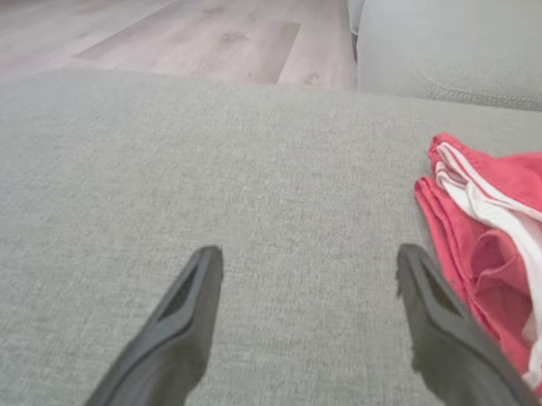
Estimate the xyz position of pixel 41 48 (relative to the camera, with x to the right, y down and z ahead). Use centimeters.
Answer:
(-80.4, -54.2, 162.6)

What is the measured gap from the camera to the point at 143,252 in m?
0.209

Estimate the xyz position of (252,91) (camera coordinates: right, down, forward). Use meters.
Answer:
(-0.016, -0.099, 0.397)

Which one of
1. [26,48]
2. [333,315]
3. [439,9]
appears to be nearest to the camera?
[333,315]

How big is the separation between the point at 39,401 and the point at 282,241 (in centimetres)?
11.8

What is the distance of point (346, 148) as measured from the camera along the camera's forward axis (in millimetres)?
296

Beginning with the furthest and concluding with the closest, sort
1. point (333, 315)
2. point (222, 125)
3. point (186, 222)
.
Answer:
1. point (222, 125)
2. point (186, 222)
3. point (333, 315)

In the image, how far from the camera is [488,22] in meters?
0.791

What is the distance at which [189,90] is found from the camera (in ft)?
1.291

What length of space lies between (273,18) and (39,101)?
2083 mm

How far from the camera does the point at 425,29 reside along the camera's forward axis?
77.2cm

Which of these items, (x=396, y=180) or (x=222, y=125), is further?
(x=222, y=125)

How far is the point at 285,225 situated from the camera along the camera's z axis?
22.6cm

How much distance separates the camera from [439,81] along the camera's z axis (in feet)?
1.938

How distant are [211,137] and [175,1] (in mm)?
2415

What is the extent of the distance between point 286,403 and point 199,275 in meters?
0.083

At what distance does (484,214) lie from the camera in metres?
0.185

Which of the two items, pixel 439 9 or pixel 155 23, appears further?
pixel 155 23

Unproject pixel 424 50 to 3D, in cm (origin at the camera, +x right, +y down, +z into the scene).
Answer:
(24.1, -23.9, 68.1)

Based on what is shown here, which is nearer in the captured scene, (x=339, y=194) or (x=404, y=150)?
(x=339, y=194)

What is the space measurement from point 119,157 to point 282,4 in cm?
254.9

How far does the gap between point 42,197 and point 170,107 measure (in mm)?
138

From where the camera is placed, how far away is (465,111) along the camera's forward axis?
14.94 inches
